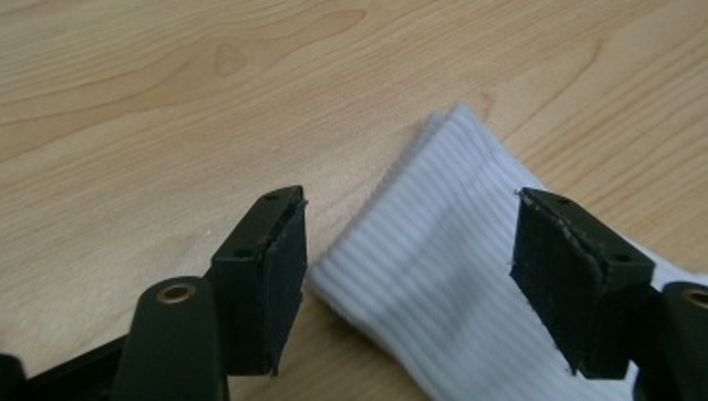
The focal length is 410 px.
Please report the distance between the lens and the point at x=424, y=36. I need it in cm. 16.4 cm.
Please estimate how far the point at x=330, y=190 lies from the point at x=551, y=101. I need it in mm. 94 mm.
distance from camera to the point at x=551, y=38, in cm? 17.0 cm.
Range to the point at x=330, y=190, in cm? 13.4 cm.
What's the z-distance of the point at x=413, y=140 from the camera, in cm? 14.2 cm.
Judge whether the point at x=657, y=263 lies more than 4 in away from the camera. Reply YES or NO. YES.
